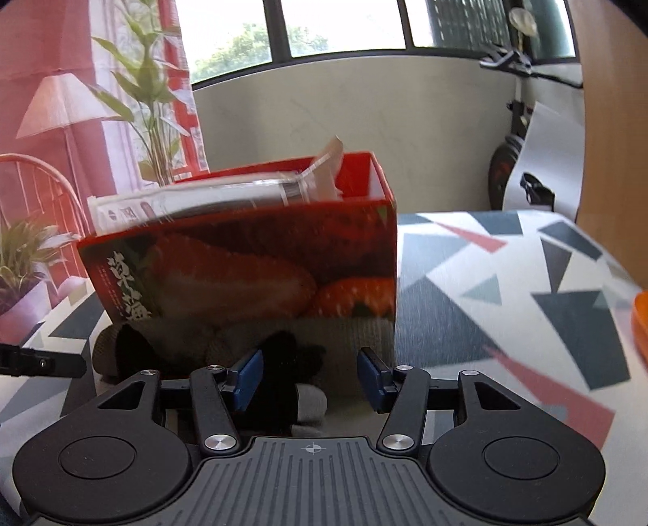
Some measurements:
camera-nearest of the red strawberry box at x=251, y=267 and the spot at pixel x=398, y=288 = The red strawberry box at x=251, y=267.
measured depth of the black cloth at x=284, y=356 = 21.3 cm.
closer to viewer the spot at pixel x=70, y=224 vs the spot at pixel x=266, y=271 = The spot at pixel x=266, y=271.
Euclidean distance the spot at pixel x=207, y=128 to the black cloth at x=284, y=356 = 175.3 cm.
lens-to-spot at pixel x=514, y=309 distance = 25.8 cm.
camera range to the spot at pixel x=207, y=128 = 155.0 cm.
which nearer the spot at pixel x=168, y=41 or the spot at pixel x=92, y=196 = The spot at pixel x=92, y=196.
